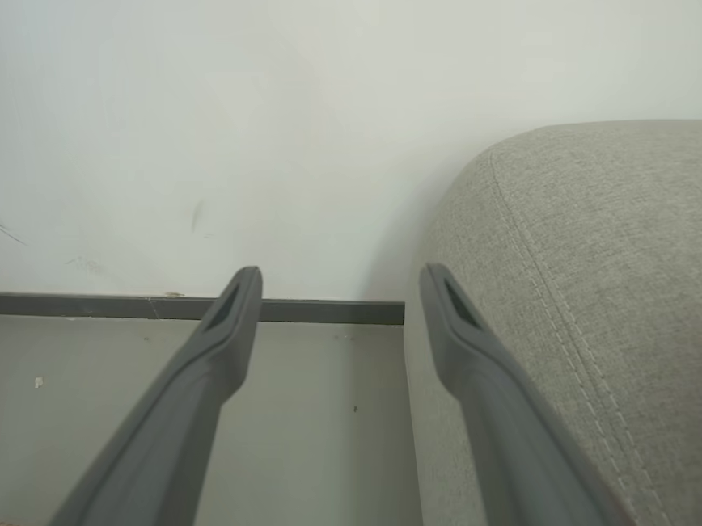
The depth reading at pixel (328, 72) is 326 millimeters.
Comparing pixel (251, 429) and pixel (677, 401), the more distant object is pixel (251, 429).
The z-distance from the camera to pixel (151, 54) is 314 millimeters.
